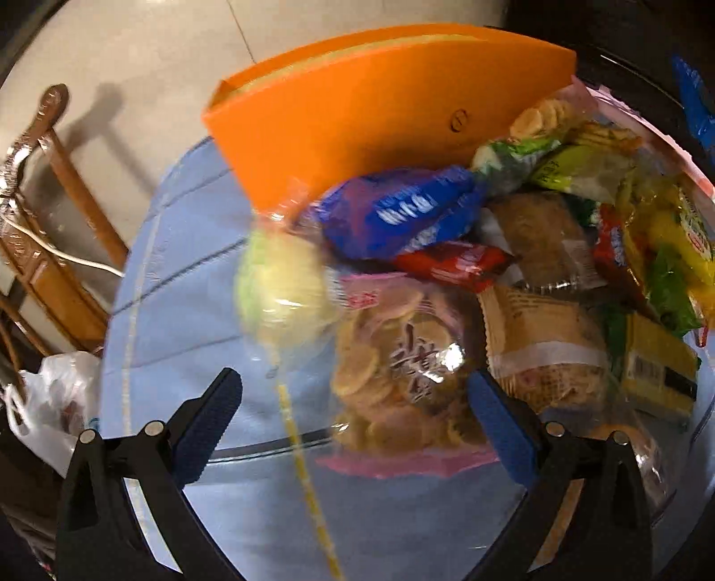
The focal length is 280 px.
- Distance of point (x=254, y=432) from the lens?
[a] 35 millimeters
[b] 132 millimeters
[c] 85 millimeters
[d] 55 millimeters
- [b]
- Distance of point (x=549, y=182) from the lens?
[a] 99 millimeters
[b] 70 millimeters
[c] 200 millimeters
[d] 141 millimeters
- [d]
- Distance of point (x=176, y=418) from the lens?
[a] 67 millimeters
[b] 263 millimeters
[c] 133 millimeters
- [a]
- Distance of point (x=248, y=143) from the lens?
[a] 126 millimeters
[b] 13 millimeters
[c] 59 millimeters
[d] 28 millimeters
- [a]
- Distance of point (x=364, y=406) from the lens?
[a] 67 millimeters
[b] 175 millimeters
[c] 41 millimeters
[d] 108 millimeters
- [d]
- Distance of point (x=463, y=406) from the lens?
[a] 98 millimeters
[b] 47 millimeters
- [a]
